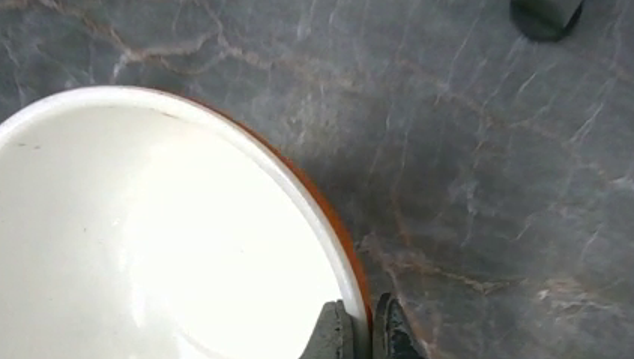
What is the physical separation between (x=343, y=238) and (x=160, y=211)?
0.069 meters

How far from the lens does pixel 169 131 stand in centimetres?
16.7

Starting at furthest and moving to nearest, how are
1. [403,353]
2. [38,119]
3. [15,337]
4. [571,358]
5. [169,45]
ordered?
[169,45] → [571,358] → [15,337] → [38,119] → [403,353]

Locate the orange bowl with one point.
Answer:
(131, 271)

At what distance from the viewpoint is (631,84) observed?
20.9cm

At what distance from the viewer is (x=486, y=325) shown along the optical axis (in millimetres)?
218

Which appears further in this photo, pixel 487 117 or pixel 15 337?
pixel 487 117

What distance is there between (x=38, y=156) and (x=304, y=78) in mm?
101

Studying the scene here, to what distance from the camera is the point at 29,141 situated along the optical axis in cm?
16.0

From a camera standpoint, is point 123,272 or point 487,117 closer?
point 123,272

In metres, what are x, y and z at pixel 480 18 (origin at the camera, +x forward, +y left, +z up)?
(0.223, -0.056, 0.054)

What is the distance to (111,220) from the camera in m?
0.185

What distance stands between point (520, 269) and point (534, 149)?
4.1 cm

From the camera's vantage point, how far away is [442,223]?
22.4 centimetres

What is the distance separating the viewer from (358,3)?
0.234 metres

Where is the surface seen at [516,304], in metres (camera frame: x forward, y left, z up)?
(0.216, -0.069, -0.043)

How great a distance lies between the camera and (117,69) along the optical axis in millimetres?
257

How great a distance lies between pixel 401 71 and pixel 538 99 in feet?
0.157
